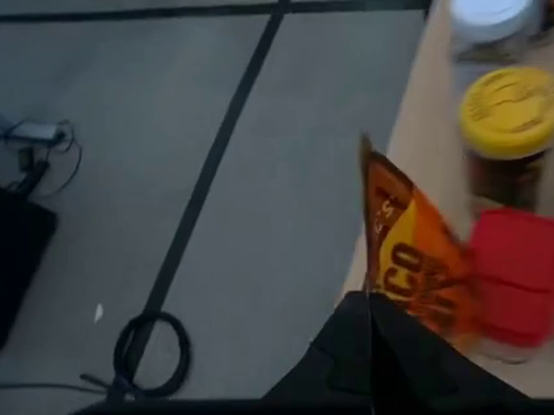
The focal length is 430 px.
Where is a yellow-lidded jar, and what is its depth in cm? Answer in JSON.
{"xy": [512, 106], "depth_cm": 20.7}
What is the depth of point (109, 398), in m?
1.372
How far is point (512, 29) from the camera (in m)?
0.235
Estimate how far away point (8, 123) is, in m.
2.056
